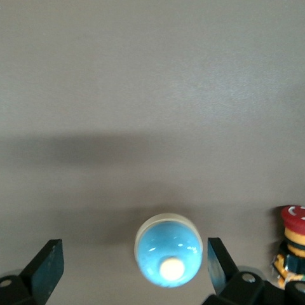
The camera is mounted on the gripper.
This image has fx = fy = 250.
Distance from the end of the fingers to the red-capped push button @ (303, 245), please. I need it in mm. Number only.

151

